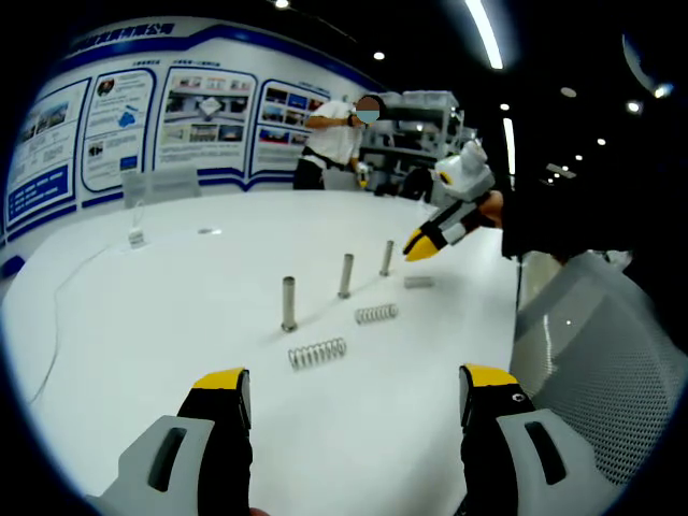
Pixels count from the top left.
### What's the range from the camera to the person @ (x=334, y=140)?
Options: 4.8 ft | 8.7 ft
4.8 ft

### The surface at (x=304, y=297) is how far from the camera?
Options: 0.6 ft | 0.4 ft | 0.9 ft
0.9 ft

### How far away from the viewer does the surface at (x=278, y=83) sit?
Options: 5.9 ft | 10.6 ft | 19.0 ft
5.9 ft

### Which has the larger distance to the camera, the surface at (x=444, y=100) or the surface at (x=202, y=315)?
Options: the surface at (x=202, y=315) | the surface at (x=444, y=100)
the surface at (x=444, y=100)

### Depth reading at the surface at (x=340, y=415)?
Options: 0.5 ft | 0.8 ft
0.5 ft

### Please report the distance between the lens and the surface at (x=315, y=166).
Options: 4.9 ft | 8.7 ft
4.9 ft

